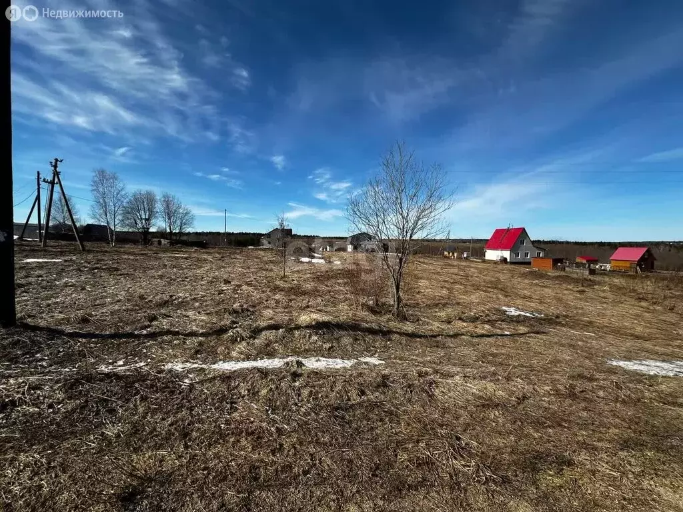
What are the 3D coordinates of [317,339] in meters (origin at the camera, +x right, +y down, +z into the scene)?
(-0.44, 1.55, 5.78)

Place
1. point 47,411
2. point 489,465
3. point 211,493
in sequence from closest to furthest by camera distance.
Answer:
point 211,493, point 489,465, point 47,411

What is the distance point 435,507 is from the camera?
2.16 metres

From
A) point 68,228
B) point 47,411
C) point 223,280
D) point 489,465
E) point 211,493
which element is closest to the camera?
point 211,493

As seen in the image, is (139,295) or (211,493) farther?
(139,295)

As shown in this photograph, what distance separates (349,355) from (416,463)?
9.02ft

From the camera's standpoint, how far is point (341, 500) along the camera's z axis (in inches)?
85.7

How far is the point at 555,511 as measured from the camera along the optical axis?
7.07 ft

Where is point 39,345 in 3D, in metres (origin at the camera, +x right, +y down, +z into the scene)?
(-4.43, 1.32, 4.60)

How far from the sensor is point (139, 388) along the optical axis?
3.65 meters

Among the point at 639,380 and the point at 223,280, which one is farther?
the point at 223,280

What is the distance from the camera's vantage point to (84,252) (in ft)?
66.9

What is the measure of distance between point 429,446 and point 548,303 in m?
12.2

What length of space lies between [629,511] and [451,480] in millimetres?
1190

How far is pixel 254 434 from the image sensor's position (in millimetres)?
2916

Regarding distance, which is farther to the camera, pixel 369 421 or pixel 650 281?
pixel 650 281

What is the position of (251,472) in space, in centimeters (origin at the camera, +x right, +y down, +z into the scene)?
(-69, 167, 241)

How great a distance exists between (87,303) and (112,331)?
2.58 metres

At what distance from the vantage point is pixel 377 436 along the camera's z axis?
2.99 meters

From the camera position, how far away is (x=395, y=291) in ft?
26.5

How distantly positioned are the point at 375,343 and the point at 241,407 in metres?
3.18

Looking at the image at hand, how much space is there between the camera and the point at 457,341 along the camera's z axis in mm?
6469

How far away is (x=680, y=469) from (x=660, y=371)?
144 inches
